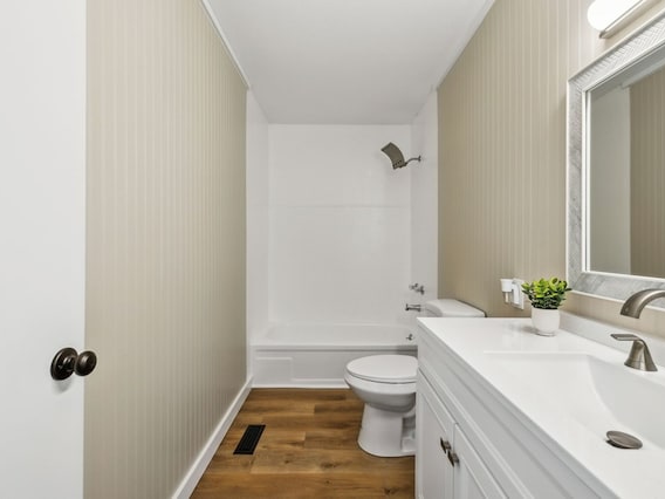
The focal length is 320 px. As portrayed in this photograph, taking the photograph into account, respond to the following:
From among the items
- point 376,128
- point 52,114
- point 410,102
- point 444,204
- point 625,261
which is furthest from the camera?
point 376,128

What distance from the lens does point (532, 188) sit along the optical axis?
1.33m

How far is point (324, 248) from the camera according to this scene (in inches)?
132

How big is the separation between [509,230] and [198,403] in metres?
1.72

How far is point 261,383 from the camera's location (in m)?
2.64

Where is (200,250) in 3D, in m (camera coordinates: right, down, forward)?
(-0.67, 0.00, 1.66)

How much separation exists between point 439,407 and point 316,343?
5.58 ft

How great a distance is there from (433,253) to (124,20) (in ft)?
7.51

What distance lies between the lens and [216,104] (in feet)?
6.12

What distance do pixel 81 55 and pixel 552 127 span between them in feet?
4.86

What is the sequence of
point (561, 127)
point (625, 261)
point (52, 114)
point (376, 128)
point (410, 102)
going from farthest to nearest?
point (376, 128)
point (410, 102)
point (561, 127)
point (625, 261)
point (52, 114)

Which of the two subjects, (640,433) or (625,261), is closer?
(640,433)

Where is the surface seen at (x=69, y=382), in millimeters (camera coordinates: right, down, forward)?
(-580, 294, 718)

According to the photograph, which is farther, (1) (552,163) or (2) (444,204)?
(2) (444,204)

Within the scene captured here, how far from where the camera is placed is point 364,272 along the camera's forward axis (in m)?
3.34

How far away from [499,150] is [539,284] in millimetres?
783

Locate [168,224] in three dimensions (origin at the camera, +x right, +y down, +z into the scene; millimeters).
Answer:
(-671, -103, 1326)

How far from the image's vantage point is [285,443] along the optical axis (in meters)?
1.89

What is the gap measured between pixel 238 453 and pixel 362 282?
1925 mm

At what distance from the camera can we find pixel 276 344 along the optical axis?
8.62 feet

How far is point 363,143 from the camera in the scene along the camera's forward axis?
3.33 m

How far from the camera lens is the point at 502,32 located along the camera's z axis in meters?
1.54

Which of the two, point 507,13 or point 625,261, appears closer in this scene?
point 625,261
